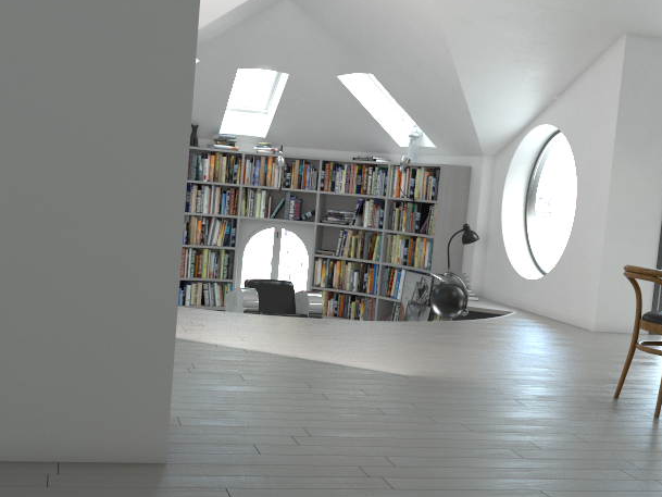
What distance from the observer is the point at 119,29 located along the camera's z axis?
3153 millimetres

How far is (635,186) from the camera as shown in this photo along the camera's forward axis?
8.09 metres

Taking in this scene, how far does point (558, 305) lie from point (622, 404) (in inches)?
143

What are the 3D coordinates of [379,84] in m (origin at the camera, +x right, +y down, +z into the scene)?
(0.55, -1.84, 10.89)

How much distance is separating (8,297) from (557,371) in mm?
3774

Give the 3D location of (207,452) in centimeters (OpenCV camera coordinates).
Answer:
(-45, 74, 348)

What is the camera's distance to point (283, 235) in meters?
36.8

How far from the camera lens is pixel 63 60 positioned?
311cm

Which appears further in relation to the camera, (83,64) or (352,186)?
(352,186)

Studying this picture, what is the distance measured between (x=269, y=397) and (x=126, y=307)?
1415mm

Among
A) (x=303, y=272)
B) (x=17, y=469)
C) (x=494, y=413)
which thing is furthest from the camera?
(x=303, y=272)

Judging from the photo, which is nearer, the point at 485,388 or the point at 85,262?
the point at 85,262

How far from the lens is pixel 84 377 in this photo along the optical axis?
3.21 meters

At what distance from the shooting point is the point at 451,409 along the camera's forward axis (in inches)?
181

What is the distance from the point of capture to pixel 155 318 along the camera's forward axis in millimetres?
3259

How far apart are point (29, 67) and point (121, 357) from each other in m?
1.00

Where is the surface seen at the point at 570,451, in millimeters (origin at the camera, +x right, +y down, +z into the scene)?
(983, 837, 3984)

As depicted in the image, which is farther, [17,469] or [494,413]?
[494,413]

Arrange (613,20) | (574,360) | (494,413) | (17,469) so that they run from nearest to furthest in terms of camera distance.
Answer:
1. (17,469)
2. (494,413)
3. (574,360)
4. (613,20)

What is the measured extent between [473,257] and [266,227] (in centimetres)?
298

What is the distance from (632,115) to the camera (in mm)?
8029

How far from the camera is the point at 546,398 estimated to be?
5060 millimetres

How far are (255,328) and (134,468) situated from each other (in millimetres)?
3372
